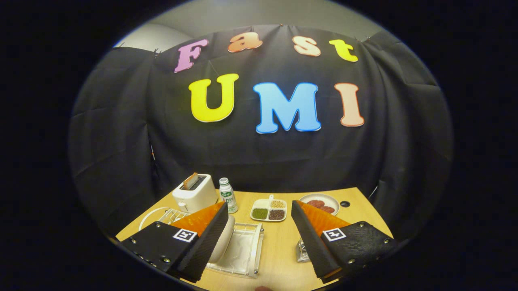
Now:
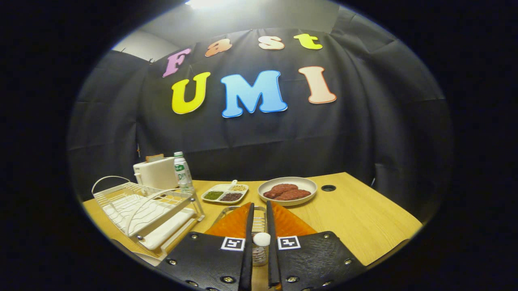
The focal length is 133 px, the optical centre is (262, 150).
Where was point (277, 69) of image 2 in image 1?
[313, 82]
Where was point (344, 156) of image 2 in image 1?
[357, 172]
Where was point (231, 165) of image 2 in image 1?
[261, 179]
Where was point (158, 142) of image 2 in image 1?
[178, 150]
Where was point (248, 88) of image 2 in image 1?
[284, 102]
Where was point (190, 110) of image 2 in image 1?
[217, 119]
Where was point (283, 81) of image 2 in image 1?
[320, 97]
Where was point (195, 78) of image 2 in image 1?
[219, 80]
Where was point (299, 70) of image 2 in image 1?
[335, 86]
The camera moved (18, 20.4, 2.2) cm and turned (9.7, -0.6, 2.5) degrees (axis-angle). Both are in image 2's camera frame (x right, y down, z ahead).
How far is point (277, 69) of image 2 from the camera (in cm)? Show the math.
In image 1: (313, 82)
Lens distortion: too large to triangulate
Depth by eye ~ 60.3 cm
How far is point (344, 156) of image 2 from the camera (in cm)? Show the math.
In image 1: (357, 172)
Lens distortion: too large to triangulate
Depth by eye ~ 60.5 cm
